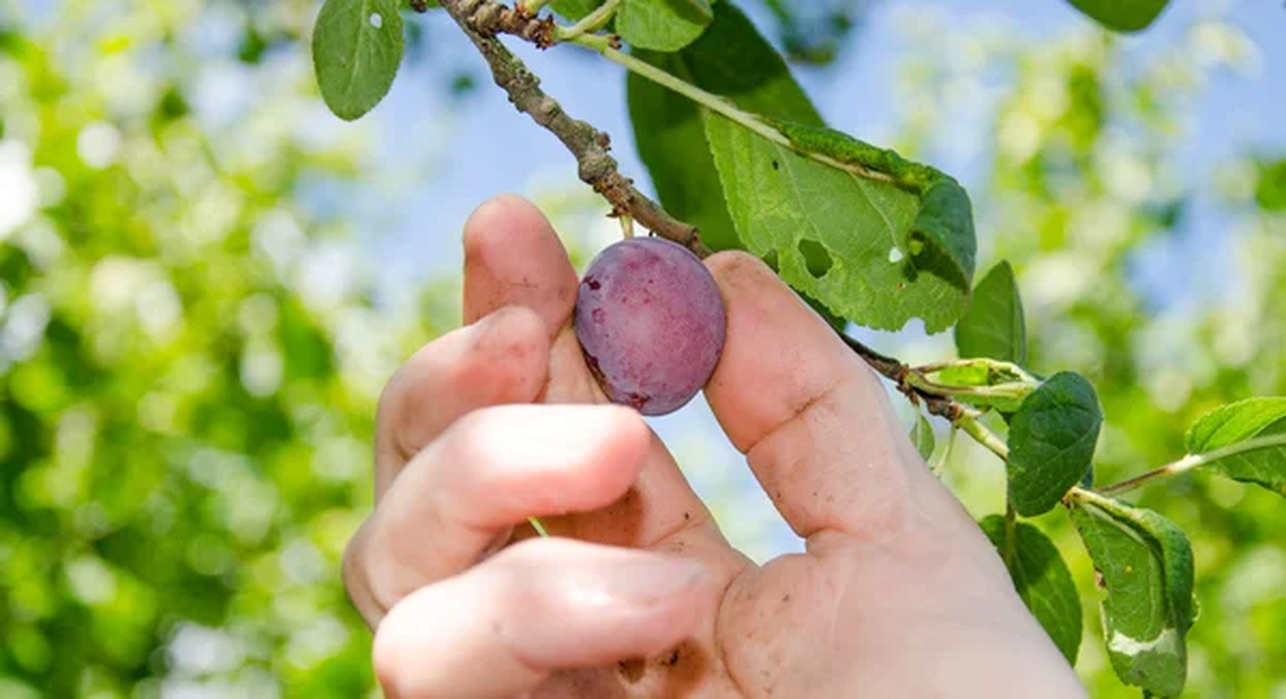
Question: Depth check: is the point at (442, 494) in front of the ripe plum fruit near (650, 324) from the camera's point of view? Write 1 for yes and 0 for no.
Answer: 1

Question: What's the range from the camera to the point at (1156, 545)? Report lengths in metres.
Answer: About 0.356 metres.

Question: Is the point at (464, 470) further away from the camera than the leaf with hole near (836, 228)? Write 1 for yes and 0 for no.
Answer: 0

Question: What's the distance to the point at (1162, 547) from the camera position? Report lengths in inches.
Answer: About 13.8 inches.

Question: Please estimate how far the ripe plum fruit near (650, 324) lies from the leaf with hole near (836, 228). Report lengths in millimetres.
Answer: About 45 millimetres.

